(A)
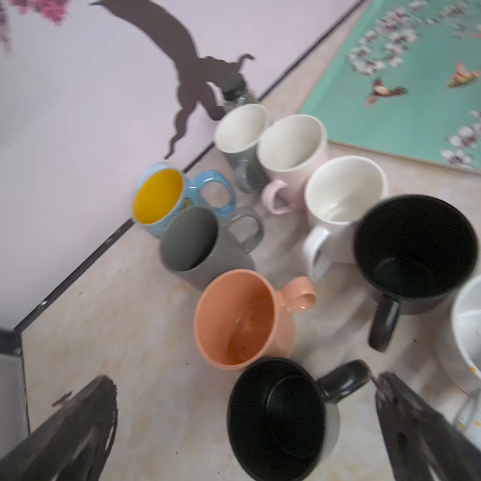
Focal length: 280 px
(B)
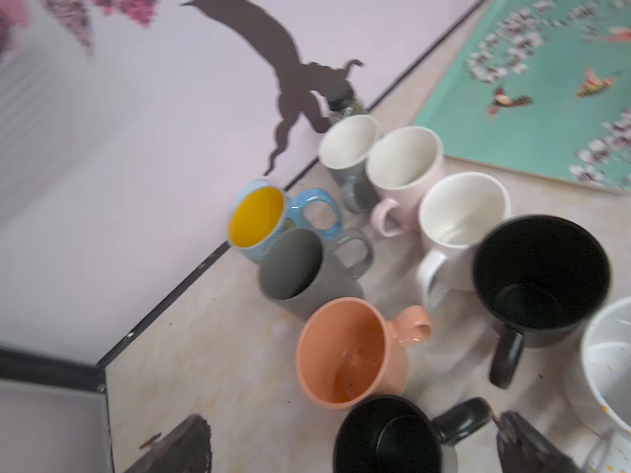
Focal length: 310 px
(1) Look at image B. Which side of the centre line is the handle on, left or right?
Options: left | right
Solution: right
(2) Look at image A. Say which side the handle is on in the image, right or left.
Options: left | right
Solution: right
